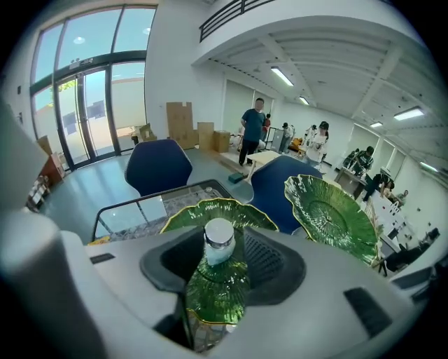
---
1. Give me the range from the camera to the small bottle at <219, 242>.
10 cm
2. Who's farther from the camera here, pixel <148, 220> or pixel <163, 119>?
Pixel <163, 119>
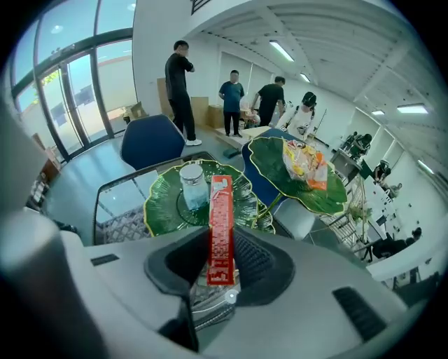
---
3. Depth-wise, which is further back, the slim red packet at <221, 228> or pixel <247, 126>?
Pixel <247, 126>
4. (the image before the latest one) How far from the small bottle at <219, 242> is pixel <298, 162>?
62 cm
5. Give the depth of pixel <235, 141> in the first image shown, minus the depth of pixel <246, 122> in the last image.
64 cm
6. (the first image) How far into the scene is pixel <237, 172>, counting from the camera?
226 cm
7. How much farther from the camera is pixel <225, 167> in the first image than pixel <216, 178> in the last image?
217 cm
